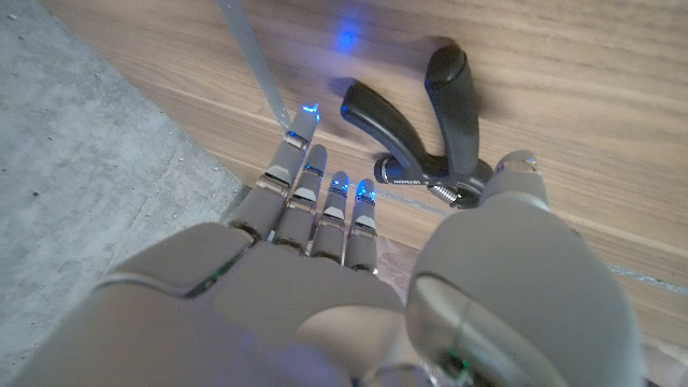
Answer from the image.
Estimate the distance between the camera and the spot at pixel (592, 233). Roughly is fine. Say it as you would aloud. twenty-two centimetres
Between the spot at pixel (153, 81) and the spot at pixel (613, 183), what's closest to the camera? the spot at pixel (613, 183)
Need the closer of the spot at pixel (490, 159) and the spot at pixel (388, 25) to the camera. the spot at pixel (388, 25)
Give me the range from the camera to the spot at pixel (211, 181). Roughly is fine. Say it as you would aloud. fifty centimetres
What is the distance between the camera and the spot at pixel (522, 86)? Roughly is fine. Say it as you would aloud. twelve centimetres
